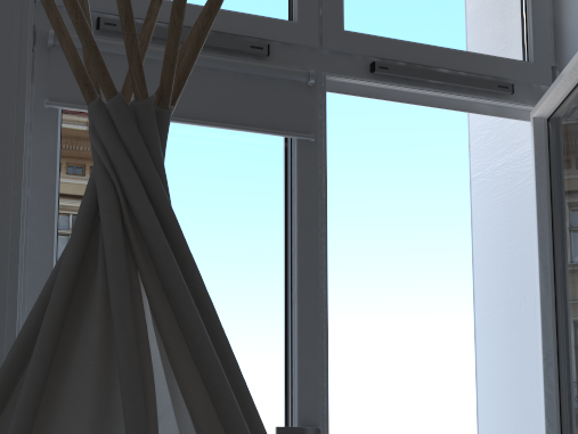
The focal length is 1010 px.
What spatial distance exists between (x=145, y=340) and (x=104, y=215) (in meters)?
0.15

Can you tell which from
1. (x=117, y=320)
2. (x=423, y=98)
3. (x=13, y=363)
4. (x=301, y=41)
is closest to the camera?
(x=117, y=320)

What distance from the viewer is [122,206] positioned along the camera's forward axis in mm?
1150

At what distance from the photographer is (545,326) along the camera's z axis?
2.27 m

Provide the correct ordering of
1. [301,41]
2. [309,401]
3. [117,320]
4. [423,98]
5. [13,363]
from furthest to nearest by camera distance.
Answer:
[423,98], [301,41], [309,401], [13,363], [117,320]

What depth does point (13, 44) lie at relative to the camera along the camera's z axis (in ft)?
6.01

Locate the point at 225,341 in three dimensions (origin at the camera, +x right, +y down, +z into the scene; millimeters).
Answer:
(-75, 145, 1171)

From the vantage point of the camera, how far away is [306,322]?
6.86 ft

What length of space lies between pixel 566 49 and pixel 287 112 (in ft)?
2.45

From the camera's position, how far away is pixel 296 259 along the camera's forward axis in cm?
212

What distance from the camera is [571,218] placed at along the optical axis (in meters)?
2.19

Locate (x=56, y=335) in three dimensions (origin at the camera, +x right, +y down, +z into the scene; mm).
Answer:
(-247, 126, 1065)

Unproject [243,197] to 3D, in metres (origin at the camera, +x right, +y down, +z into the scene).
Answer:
(-0.10, -0.04, 2.12)

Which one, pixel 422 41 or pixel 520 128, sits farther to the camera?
pixel 520 128

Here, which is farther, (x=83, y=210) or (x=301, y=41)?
(x=301, y=41)

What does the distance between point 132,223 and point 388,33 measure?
1331mm

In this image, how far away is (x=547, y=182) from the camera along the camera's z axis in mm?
2350

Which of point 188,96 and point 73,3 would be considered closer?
point 73,3

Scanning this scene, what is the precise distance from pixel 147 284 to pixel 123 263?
4 centimetres

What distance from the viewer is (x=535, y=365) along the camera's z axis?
2.44m

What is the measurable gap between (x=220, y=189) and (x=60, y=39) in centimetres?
89

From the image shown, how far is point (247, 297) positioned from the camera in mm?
2072

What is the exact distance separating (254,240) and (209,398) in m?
1.05
